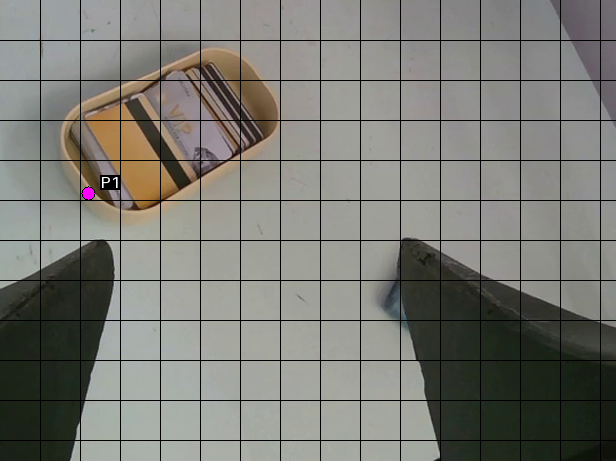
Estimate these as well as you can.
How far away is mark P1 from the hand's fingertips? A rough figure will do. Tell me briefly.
I estimate 24 centimeters.
